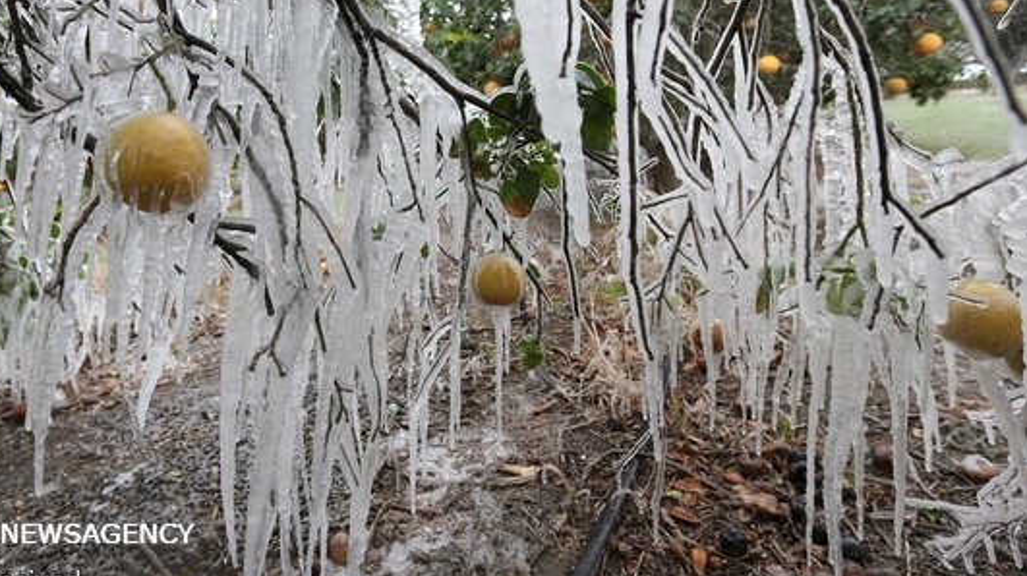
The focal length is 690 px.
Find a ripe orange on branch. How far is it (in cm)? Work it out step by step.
Position in the image: (157, 163)
Edge pixels: (105, 151), (209, 174)
Apparent size = sqrt((209 - 105)**2 + (174 - 151)**2) = 107 px
Real size ~ 7.4 cm
Distance = focal length * real size / apparent size = 690 * 7.4 / 107 = 47.7 cm
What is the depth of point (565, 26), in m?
0.358
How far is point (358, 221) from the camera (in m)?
0.581
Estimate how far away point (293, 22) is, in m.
0.543
